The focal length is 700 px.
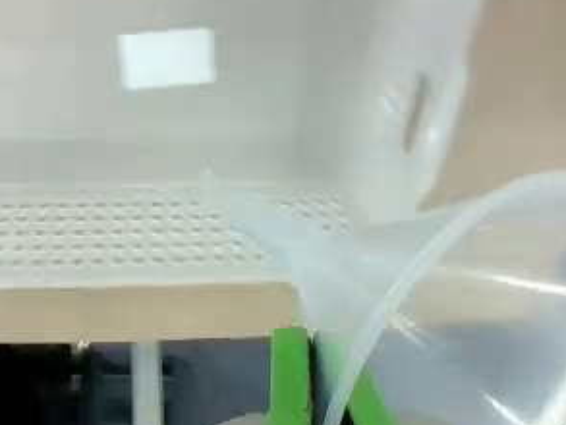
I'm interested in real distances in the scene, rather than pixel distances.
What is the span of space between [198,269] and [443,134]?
0.524ft

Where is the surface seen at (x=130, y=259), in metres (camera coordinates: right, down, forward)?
(-0.090, 0.028, 0.403)

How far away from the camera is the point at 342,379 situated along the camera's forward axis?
0.125 meters

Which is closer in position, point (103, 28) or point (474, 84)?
point (103, 28)

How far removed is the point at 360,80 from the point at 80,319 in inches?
10.82

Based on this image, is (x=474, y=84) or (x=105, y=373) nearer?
(x=474, y=84)

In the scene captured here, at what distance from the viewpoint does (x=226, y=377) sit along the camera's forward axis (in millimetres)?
1709

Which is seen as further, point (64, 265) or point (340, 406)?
point (64, 265)

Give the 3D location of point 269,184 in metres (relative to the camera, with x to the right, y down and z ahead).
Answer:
(-0.009, -0.018, 0.459)

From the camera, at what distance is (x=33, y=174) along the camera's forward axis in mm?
422

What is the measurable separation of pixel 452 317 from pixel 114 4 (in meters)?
0.270

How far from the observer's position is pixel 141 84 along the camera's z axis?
0.395 metres

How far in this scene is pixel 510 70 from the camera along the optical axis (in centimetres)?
43.0

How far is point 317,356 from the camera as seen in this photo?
0.141 metres

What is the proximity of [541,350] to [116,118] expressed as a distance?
1.003 feet

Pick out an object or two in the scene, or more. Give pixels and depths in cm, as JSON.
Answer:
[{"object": "translucent funnel", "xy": [495, 286], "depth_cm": 16.7}]

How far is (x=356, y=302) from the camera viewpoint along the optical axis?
0.447ft

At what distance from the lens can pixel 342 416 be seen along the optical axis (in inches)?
4.89
